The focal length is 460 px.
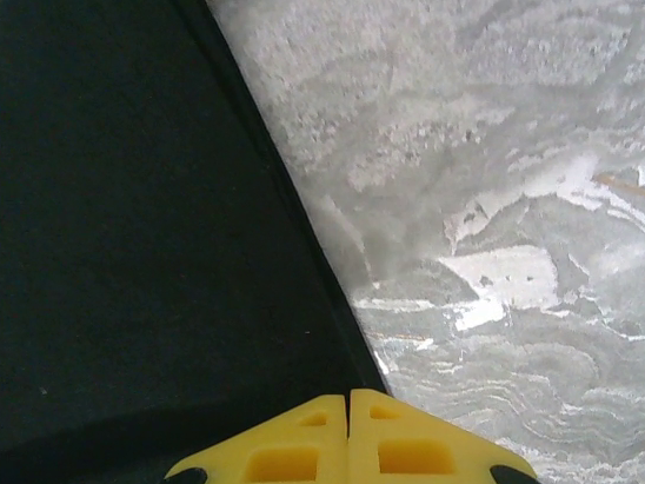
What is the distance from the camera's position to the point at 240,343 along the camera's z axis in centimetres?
13.7

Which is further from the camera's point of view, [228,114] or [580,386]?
[580,386]

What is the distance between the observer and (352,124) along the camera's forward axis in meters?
0.123

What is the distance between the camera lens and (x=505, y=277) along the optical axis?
5.23 inches

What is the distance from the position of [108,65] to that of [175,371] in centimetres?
8.7

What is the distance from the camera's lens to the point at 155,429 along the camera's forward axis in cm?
14.5

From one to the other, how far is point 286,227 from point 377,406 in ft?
0.197

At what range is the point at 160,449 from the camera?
0.481 ft

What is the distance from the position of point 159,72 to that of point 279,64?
3.1cm

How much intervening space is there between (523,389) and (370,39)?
4.47 inches

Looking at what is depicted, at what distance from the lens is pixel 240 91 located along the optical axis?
0.120m

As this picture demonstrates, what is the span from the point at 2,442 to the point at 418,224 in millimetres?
146

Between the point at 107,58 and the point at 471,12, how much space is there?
0.093 m

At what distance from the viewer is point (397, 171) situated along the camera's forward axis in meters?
0.126

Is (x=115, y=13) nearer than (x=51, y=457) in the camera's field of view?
Yes

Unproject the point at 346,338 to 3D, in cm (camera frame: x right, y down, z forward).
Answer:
(0.7, 2.9, 13.7)

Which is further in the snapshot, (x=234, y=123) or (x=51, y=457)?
(x=51, y=457)

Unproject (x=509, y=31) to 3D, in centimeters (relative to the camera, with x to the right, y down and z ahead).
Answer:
(4.8, -5.5, 11.7)

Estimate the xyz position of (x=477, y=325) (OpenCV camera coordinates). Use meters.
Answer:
(0.047, 0.025, 0.137)

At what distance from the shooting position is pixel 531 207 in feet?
0.419

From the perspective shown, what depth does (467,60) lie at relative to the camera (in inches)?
4.66
